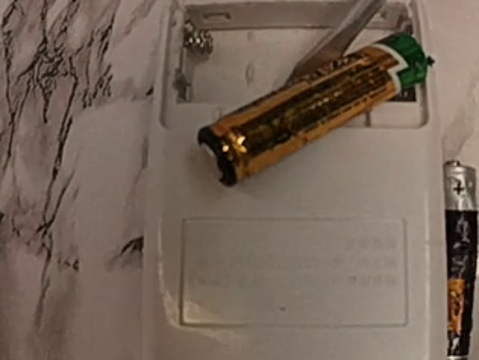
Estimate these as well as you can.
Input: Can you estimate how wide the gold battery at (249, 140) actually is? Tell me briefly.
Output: Edge to edge, the gold battery at (249, 140) spans 1.0cm.
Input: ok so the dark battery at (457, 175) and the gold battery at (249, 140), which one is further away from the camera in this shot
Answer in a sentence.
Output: When the dark battery at (457, 175) and the gold battery at (249, 140) are compared by camera distance, the farther is the dark battery.
